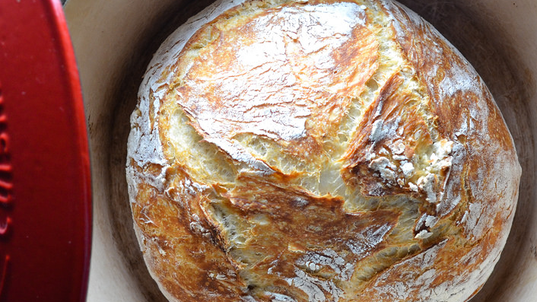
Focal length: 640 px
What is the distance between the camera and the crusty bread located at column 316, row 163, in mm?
about 324 mm

